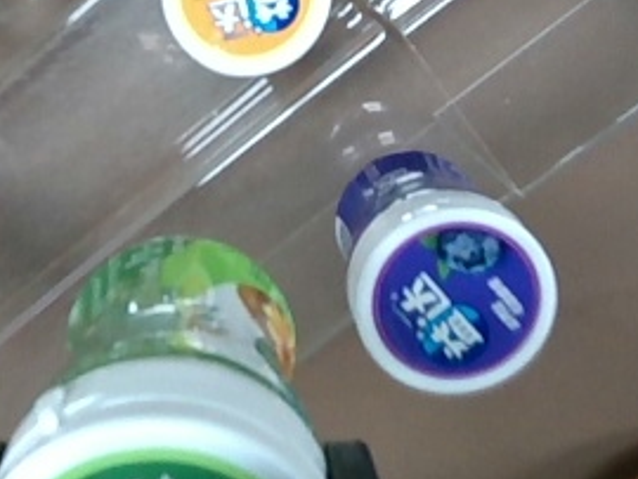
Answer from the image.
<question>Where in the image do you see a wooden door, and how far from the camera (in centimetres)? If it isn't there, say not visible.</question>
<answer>not visible</answer>
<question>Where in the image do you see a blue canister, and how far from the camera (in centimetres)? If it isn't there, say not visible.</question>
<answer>450,281, 25.1cm</answer>
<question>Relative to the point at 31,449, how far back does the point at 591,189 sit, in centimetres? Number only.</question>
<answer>35.7</answer>
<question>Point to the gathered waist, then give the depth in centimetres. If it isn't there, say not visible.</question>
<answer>not visible</answer>
